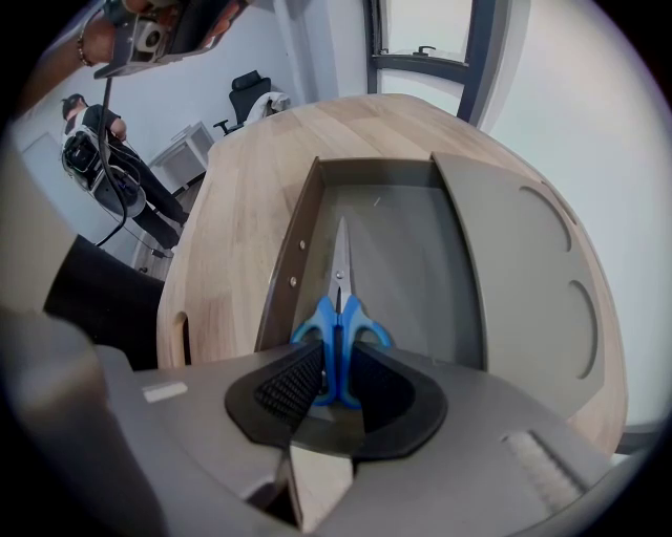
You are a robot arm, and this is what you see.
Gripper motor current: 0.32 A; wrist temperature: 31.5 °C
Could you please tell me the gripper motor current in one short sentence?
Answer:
The gripper motor current is 0.32 A.
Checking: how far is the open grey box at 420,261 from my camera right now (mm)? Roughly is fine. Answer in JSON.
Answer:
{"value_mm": 127}
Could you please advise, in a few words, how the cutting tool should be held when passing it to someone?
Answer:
Blades closed, handles towards the recipient.
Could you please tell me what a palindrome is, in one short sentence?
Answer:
A palindrome is a word or phrase that reads the same forwards and backwards.
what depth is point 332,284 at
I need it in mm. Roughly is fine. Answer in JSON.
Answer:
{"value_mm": 132}
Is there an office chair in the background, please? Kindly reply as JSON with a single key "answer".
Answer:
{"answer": "yes"}
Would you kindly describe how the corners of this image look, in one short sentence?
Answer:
The corners are dark, with the rounded vignette of a wide-angle lens.
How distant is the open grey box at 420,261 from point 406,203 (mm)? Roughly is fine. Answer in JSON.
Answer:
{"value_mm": 67}
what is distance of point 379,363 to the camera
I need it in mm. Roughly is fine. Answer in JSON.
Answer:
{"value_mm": 78}
